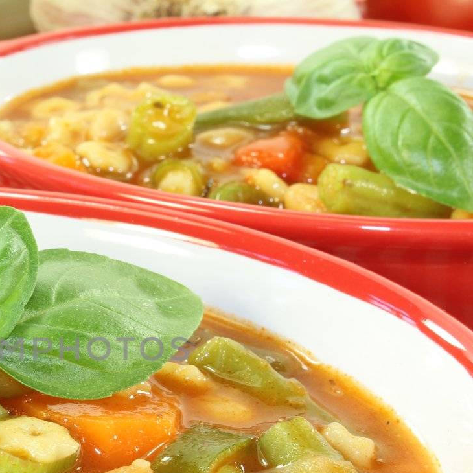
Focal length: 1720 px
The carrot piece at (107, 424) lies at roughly 26 centimetres from the camera.
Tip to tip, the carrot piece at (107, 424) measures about 3 centimetres.
